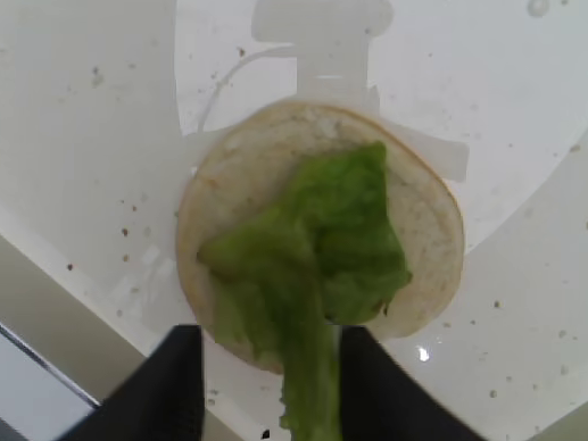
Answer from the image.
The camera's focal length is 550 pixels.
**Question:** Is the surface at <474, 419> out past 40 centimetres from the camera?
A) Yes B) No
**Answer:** B

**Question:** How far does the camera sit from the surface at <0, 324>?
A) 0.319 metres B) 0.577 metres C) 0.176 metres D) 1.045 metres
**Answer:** C

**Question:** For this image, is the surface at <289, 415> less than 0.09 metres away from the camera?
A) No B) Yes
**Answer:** A

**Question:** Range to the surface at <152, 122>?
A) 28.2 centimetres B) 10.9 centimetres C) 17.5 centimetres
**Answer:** C

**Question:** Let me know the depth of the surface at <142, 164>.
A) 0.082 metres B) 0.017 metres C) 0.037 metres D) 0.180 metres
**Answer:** D

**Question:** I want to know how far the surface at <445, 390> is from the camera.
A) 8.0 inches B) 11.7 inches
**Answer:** A

